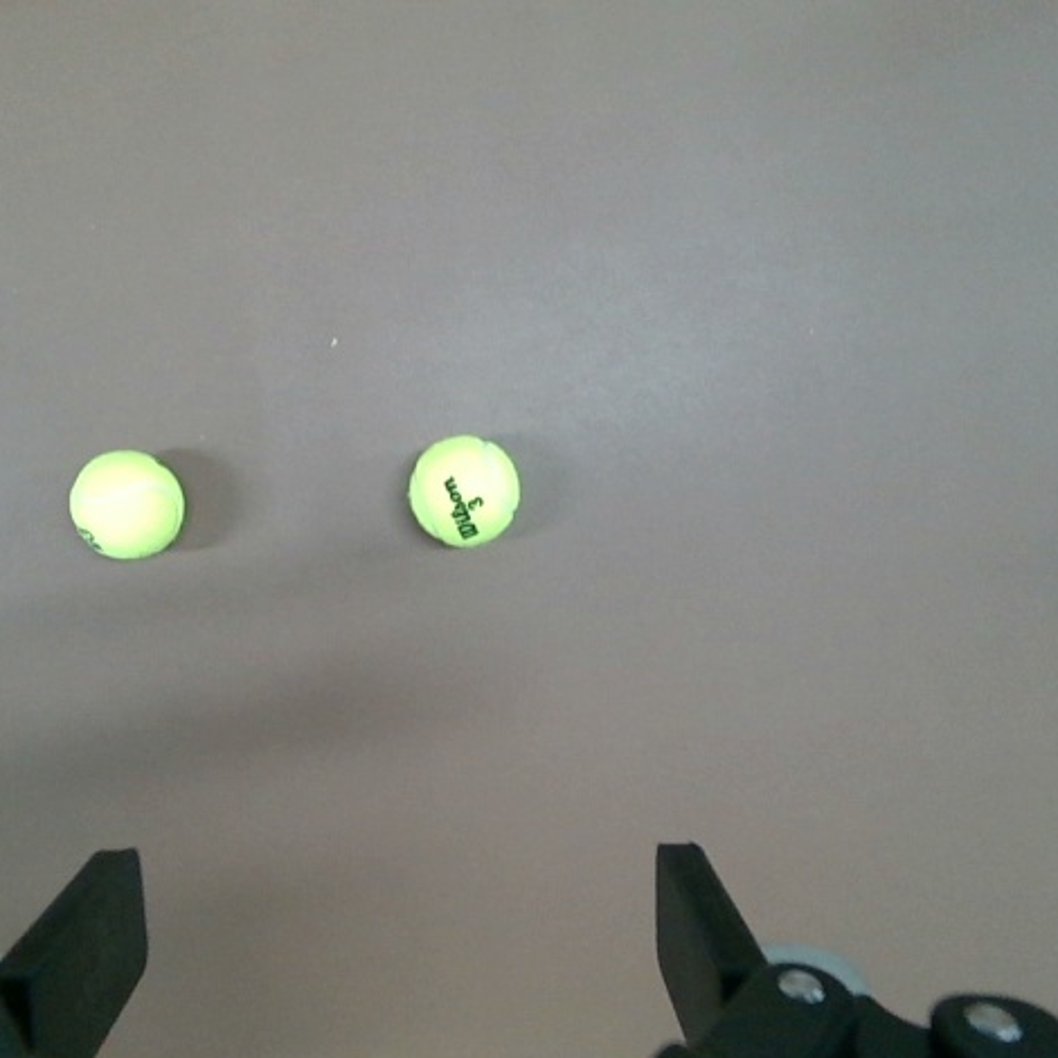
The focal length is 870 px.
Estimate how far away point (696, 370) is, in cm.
57.0
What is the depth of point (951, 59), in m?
0.547
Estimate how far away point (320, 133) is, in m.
0.550
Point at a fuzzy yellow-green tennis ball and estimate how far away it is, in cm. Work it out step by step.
Pixel: (124, 500)
Edge pixels: (70, 505), (183, 505)
Size in the image = 183 - 70 = 113 px
Real size ≈ 6.5 cm
Depth = focal length * real size / size in the image = 870 * 6.5 / 113 = 50.0 cm
